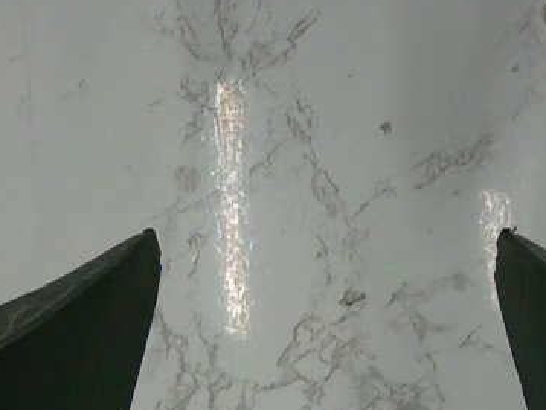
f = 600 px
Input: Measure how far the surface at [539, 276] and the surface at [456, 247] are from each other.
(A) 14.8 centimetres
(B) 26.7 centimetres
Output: A
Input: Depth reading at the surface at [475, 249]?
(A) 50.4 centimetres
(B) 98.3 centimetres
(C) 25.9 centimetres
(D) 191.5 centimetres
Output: C
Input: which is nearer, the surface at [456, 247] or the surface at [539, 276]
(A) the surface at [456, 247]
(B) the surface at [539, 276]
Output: B
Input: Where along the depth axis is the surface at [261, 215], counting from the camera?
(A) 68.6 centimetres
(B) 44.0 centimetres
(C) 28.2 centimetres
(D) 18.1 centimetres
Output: C
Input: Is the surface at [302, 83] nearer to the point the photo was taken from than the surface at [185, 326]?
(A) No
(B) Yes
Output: B
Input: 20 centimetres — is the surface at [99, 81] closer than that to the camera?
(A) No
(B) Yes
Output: A
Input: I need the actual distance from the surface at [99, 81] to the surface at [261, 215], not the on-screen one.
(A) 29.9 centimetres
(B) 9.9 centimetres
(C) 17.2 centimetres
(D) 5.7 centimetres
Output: B
